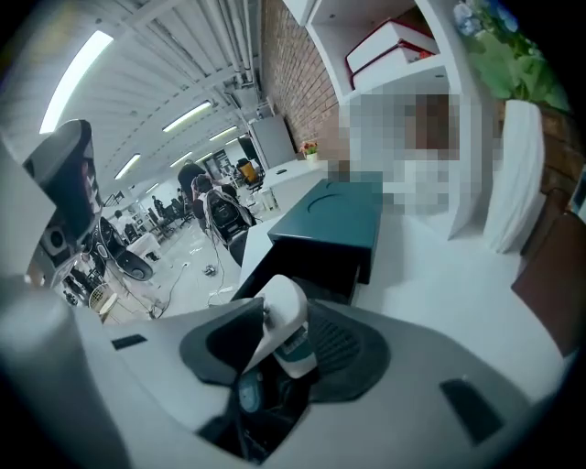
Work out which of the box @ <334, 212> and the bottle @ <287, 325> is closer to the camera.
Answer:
bottle
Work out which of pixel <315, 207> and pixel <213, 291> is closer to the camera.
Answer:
pixel <315, 207>
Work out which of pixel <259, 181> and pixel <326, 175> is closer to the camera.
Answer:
pixel <326, 175>
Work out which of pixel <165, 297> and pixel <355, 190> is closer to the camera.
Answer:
pixel <355, 190>
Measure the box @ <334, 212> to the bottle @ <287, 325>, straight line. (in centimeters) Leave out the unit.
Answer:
16.2
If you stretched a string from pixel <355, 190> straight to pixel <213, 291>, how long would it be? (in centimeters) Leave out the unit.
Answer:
164.2
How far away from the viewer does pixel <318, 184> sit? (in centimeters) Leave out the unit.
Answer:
32.2
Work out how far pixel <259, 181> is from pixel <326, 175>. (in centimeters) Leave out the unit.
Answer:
281.0
